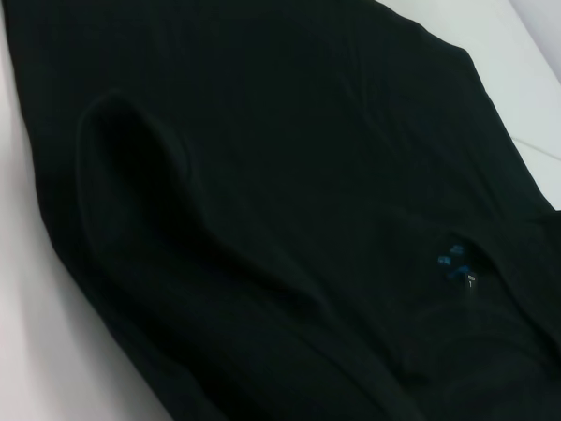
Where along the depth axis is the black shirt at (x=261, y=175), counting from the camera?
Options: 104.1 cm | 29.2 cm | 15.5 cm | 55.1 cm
29.2 cm
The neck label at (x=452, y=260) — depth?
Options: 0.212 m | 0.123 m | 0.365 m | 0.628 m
0.365 m
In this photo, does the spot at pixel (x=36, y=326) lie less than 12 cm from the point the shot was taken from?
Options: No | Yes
No
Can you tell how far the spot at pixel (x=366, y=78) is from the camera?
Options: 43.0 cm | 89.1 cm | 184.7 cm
43.0 cm
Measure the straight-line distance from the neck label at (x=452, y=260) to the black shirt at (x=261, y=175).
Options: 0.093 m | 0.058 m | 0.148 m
0.148 m
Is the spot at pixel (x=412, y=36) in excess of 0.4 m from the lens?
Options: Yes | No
Yes
